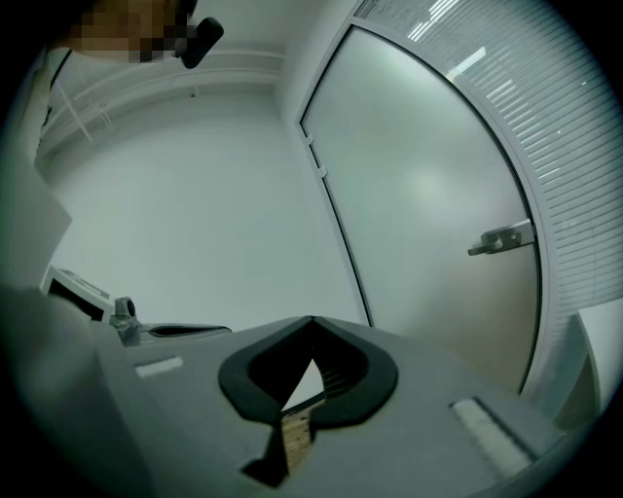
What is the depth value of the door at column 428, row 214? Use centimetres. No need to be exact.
44

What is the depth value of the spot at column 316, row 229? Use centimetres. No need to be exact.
106

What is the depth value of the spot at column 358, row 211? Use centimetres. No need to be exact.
75

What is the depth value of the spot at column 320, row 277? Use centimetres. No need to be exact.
99

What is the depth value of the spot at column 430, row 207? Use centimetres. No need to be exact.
43

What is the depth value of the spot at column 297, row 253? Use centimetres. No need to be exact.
97

